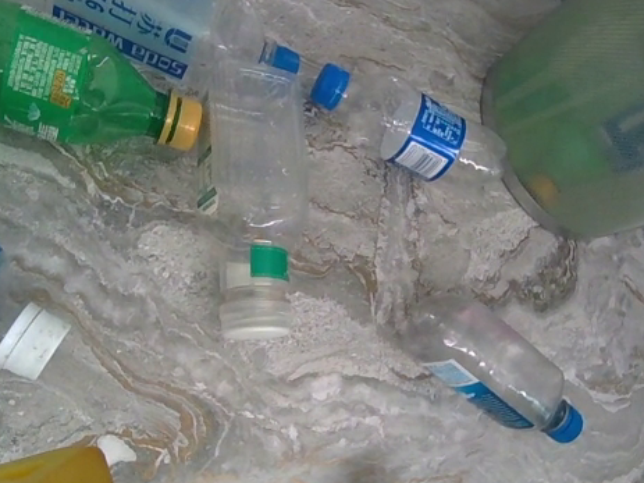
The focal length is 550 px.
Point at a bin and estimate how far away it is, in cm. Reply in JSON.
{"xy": [589, 145], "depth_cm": 43.6}
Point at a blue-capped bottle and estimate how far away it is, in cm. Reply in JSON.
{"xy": [491, 370], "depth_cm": 37.3}
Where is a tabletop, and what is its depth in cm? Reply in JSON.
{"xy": [143, 396], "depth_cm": 30.1}
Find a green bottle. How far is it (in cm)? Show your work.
Location: (46, 68)
Edges: (27, 132), (69, 26)
Span in pixels = √((69 - 27)² + (132 - 26)²) = 114 px
True span ≈ 5.7 cm
Depth = focal length × true span / span in pixels = 550 × 5.7 / 114 = 27.5 cm
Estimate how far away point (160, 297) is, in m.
0.319
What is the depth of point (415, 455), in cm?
38.7
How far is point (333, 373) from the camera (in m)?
0.368
